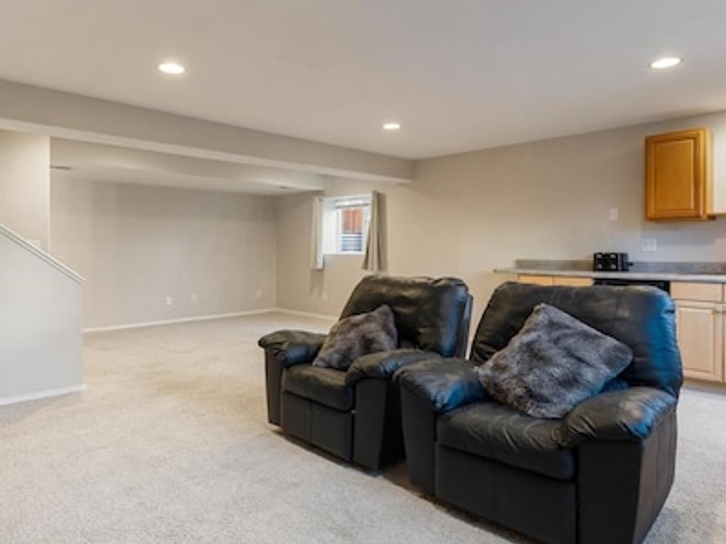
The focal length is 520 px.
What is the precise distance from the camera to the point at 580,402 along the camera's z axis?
2.16m

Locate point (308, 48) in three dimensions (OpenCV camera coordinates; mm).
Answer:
(-314, -1288, 2952)

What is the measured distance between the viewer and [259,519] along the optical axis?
2.28 metres

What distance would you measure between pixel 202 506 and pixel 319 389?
2.73 feet

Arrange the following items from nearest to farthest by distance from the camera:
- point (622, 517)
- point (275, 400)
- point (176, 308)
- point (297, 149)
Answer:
point (622, 517), point (275, 400), point (297, 149), point (176, 308)

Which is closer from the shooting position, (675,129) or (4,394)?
(4,394)

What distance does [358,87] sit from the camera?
12.0 feet

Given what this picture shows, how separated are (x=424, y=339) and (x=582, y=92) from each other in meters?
2.25

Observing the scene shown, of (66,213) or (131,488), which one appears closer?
(131,488)

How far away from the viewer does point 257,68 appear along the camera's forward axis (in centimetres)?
327

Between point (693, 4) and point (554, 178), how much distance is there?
10.0ft

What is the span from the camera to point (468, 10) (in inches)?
97.6

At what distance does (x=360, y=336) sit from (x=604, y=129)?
348 cm

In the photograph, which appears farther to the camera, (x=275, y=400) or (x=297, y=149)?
(x=297, y=149)

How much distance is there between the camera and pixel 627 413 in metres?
1.86

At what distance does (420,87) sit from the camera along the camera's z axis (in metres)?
3.67

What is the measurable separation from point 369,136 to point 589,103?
211 centimetres

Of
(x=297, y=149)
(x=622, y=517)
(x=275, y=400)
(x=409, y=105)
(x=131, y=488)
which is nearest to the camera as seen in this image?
(x=622, y=517)

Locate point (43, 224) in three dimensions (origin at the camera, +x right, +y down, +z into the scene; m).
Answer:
(-2.99, -0.45, 4.78)

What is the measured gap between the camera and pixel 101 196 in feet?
22.8

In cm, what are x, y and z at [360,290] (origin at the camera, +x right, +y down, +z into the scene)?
(-2, 12, 355)

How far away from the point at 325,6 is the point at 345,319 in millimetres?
1807

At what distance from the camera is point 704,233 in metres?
4.54
